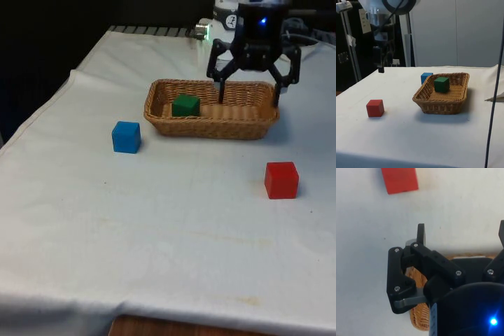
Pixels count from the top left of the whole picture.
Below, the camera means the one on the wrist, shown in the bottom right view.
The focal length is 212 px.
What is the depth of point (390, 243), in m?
0.434
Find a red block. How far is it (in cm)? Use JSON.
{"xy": [399, 180], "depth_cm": 31.8}
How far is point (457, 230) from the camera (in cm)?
42.9
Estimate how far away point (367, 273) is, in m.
0.472
